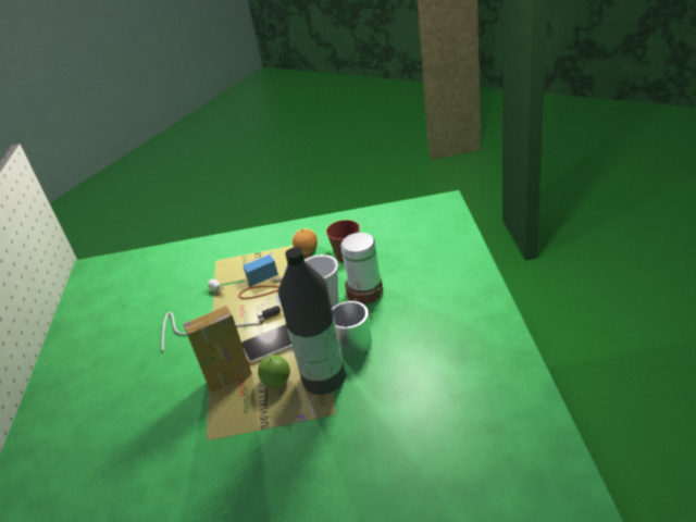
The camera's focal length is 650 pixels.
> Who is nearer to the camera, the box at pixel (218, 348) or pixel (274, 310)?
box at pixel (218, 348)
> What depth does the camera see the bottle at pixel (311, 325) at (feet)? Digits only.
3.7
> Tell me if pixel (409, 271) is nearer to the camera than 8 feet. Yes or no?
yes
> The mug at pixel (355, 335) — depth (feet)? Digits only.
4.2
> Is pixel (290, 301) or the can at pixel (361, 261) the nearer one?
pixel (290, 301)
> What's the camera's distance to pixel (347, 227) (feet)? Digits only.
5.2
